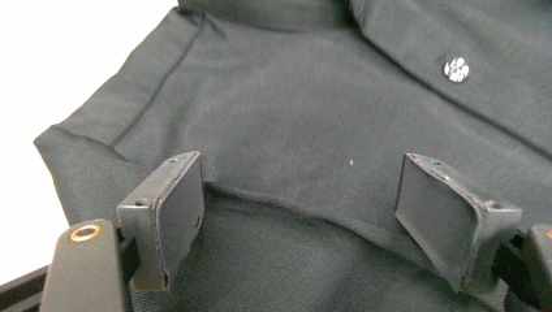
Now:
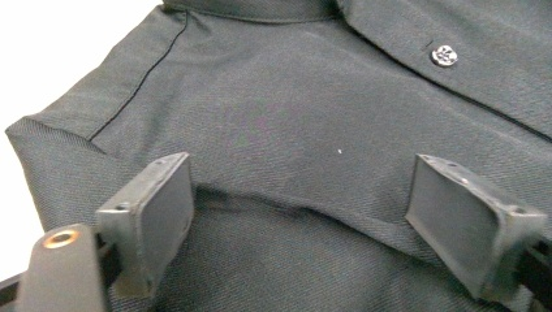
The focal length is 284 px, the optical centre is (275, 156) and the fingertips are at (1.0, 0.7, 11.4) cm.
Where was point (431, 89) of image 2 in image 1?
[441, 103]
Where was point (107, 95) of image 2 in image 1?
[126, 101]
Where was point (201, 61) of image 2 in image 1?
[217, 67]
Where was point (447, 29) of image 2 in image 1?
[460, 42]
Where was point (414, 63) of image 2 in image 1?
[426, 76]
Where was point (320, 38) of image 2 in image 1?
[335, 47]
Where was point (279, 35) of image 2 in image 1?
[294, 43]
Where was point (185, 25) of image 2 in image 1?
[201, 29]
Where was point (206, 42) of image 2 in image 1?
[222, 47]
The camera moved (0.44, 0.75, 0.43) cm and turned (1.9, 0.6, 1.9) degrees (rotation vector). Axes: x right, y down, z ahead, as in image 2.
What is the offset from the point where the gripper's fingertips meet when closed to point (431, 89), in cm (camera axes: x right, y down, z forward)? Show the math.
Match in image 1: (441, 103)
Lens distortion: small
Corrected for the turn = (441, 103) rotated by (-1.9, -0.6, -1.9) degrees = (434, 108)
Shift in y = 108 - 89 = 19 px
Pixels from centre = 108 - 156 = -48 px
Depth = (focal length * move down - pixels from centre * move ahead) / shift = (284 * 0.75 - (-48) * 0.43) / 19 = (213 - (-20.64)) / 19 = 233.64 / 19 = 12.3 cm
Right of the camera = (x - centre x) * depth / focal length = (431 - 275) * 12.3 / 284 = 6.8 cm
Down from the camera = (y - centre y) * depth / focal length = (89 - 156) * 12.3 / 284 = -2.9 cm
From the fingertips = (right, down, depth) - fingertips = (6.8, -2.9, 12.3) - (1.0, 0.7, 11.4) = (5.8, -3.6, 0.9) cm
Is that point where the fingertips would close? no
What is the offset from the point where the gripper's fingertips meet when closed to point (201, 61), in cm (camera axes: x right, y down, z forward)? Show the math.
Match in image 1: (217, 67)
Lens distortion: small
Corrected for the turn = (217, 67) rotated by (-1.9, -0.6, -1.9) degrees = (212, 79)
Shift in y = 79 - 61 = 18 px
Pixels from centre = 79 - 156 = -77 px
Depth = (focal length * move down - pixels from centre * move ahead) / shift = (284 * 0.75 - (-77) * 0.43) / 18 = (213 - (-33.11)) / 18 = 246.11 / 18 = 13.7 cm
Right of the camera = (x - centre x) * depth / focal length = (201 - 275) * 13.7 / 284 = -3.6 cm
Down from the camera = (y - centre y) * depth / focal length = (61 - 156) * 13.7 / 284 = -4.6 cm
From the fingertips = (right, down, depth) - fingertips = (-3.6, -4.6, 13.7) - (1.0, 0.7, 11.4) = (-4.6, -5.3, 2.3) cm
Is that point where the fingertips would close? no
